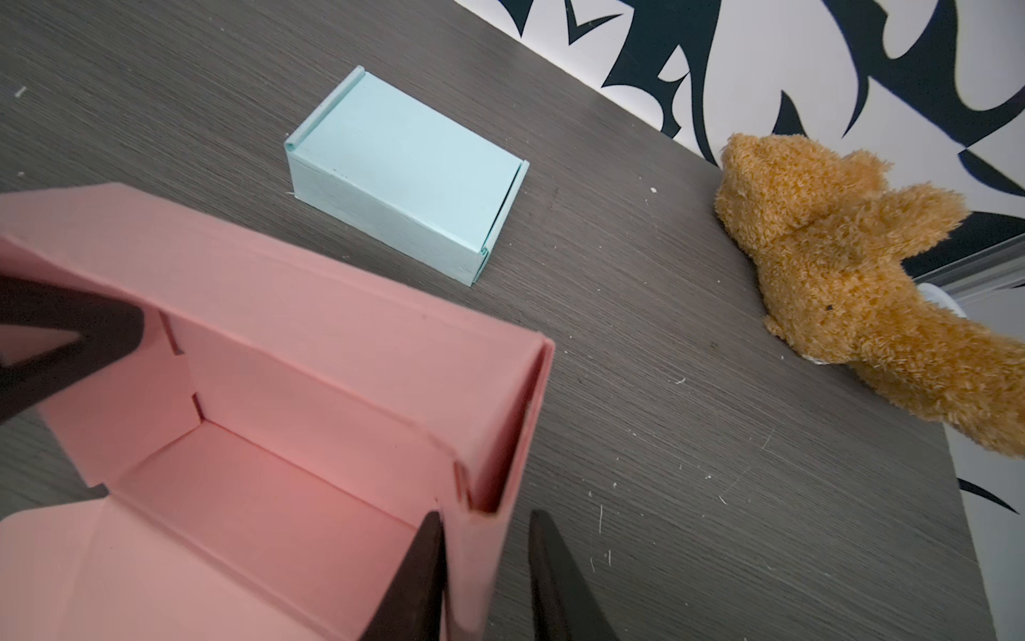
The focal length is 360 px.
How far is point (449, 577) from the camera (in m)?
0.082
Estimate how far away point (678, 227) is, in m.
0.393
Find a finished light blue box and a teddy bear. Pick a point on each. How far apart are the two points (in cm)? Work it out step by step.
Finished light blue box: at (393, 167), depth: about 25.8 cm
Teddy bear: at (809, 210), depth: about 32.3 cm
Gap across the image: about 35.9 cm
Depth gap = 32.3 - 25.8 = 6.5 cm
Total distance = sqrt(gap across the image^2 + depth gap^2) = sqrt(35.9^2 + 6.5^2) = 36.5 cm
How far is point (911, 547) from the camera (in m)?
0.316
